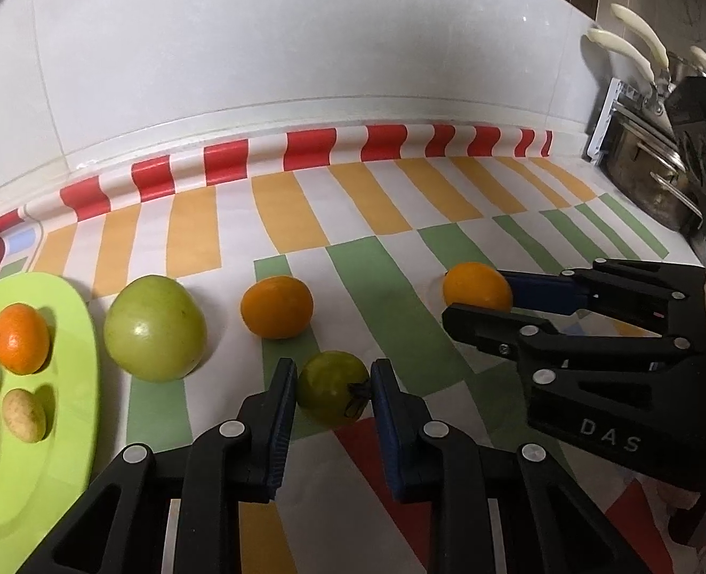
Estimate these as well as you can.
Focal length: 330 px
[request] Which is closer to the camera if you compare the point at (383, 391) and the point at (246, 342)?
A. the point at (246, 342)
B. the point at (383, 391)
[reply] B. the point at (383, 391)
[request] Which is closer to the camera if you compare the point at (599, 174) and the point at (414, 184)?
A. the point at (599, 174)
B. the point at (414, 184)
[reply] B. the point at (414, 184)
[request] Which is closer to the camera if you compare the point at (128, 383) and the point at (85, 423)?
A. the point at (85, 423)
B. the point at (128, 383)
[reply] A. the point at (85, 423)
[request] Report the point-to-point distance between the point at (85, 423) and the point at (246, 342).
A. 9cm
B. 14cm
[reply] A. 9cm
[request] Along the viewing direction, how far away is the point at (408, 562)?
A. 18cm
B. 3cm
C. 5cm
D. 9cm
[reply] D. 9cm
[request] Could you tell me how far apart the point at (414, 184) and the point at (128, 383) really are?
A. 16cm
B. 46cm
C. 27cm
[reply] C. 27cm
